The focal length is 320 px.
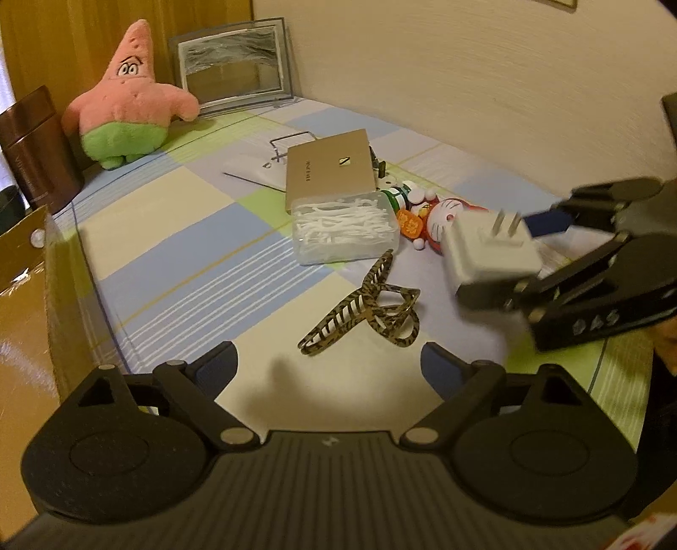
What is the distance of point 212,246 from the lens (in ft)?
0.903

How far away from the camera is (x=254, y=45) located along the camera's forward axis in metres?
0.462

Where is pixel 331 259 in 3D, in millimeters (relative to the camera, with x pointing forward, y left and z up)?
(254, -1, 7)

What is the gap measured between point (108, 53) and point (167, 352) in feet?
1.726

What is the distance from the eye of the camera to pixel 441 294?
23.2 centimetres

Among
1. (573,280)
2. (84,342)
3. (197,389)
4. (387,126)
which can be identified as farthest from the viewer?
(387,126)

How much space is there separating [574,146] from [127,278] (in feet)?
1.678

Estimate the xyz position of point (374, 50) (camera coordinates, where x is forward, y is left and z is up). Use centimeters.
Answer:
(40.2, -6.8, 33.8)

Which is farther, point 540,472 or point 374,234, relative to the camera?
point 374,234

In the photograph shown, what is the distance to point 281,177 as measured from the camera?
0.332m

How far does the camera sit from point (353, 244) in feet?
0.804

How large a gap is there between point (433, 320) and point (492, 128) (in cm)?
29.9

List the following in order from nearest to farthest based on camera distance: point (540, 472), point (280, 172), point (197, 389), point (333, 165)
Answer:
point (540, 472) < point (197, 389) < point (333, 165) < point (280, 172)

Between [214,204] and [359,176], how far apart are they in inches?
6.14

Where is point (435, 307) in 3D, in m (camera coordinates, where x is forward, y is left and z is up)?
(0.224, -0.078, -0.029)

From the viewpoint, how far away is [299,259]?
0.827ft

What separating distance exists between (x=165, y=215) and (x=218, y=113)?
12.08 inches

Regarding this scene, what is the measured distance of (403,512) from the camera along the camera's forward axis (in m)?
0.039

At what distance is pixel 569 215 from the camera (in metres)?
0.172

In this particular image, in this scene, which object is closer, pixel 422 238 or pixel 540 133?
pixel 422 238

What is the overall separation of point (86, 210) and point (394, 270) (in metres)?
0.406

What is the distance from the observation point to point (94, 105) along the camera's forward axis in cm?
32.7

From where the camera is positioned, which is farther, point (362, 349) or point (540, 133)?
point (540, 133)
